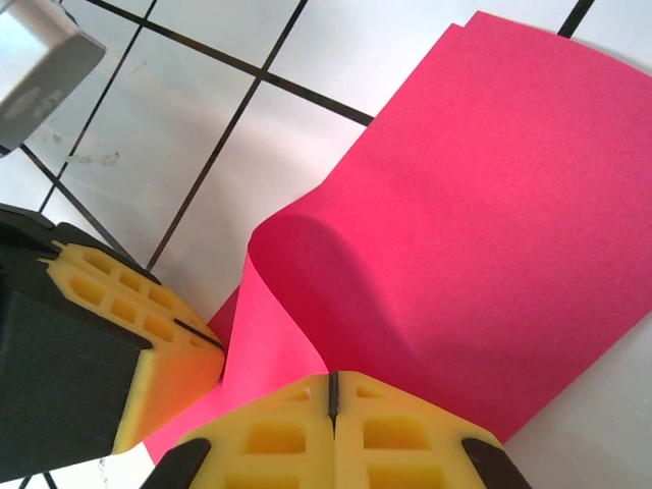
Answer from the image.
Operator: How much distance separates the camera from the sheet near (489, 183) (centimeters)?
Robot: 11.5 centimeters.
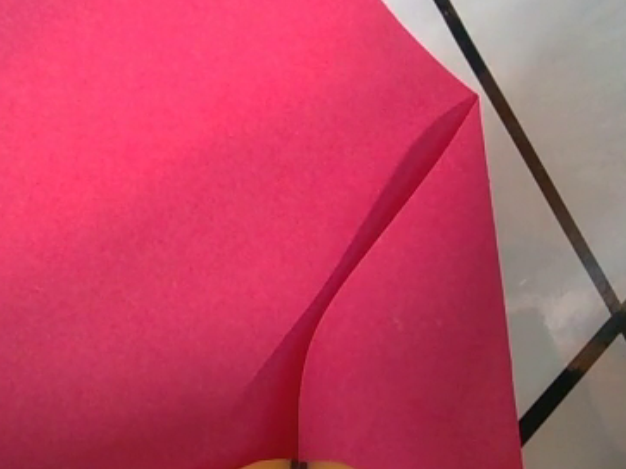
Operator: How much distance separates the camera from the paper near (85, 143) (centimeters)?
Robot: 9.2 centimeters.
